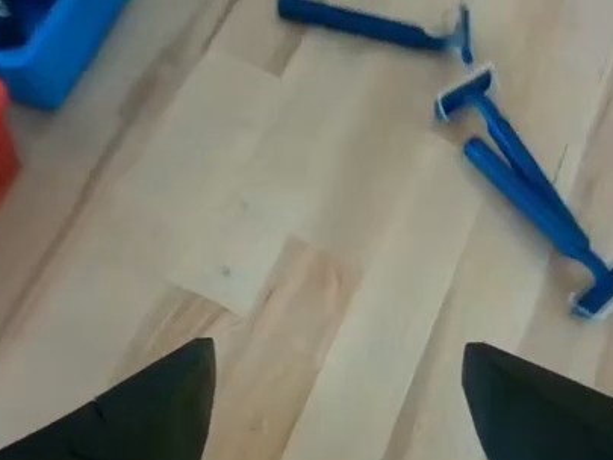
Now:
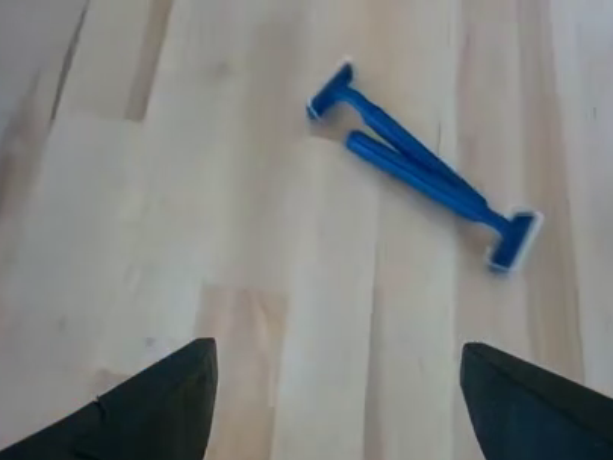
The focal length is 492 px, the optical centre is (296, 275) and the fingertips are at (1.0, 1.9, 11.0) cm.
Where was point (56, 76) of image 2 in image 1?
[216, 17]
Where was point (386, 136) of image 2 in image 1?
[504, 148]
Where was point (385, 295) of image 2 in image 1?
[457, 298]
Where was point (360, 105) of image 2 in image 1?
[489, 113]
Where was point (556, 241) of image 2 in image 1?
out of view
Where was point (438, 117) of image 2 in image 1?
[564, 147]
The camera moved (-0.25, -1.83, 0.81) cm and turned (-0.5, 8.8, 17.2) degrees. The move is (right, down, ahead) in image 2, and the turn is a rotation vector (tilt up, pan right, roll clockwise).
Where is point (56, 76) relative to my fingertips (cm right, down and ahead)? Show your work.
Same point in image 1: (216, 17)
Lens distortion: small
Corrected for the turn = (216, 17) rotated by (0.5, -8.8, -17.2) degrees = (57, 47)
Parallax in y = 47 - 76 = -29 px
Pixels from centre = 47 - 275 = -228 px
Depth = (focal length * move down - pixels from centre * move ahead) / parallax = (492 * (-1.83) - (-228) * 0.81) / (-29) = (-900.36 - (-184.68)) / (-29) = -715.68 / (-29) = 24.7 cm
Right of the camera ≈ -12.2 cm
Down from the camera ≈ -10.1 cm
Offset = (right, down, depth) - fingertips = (-12.2, -10.1, 24.7) - (1.0, 1.9, 11.0) = (-13.2, -12.0, 13.7) cm
Between the fingers? no
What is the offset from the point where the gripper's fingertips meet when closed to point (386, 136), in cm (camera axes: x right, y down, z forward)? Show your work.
Same point in image 1: (504, 148)
Lens distortion: small
Corrected for the turn = (504, 148) rotated by (0.5, -8.8, -17.2) degrees = (377, 107)
Parallax in y = 107 - 136 = -29 px
Pixels from centre = 107 - 275 = -168 px
Depth = (focal length * move down - pixels from centre * move ahead) / parallax = (492 * (-1.83) - (-168) * 0.81) / (-29) = (-900.36 - (-136.08)) / (-29) = -764.28 / (-29) = 26.4 cm
Right of the camera = (x - centre x) * depth / focal length = (386 - 296) * 26.4 / 492 = 4.8 cm
Down from the camera = (y - centre y) * depth / focal length = (136 - 275) * 26.4 / 492 = -7.5 cm
Offset = (right, down, depth) - fingertips = (4.8, -7.5, 26.4) - (1.0, 1.9, 11.0) = (3.8, -9.4, 15.4) cm
Between the fingers? no
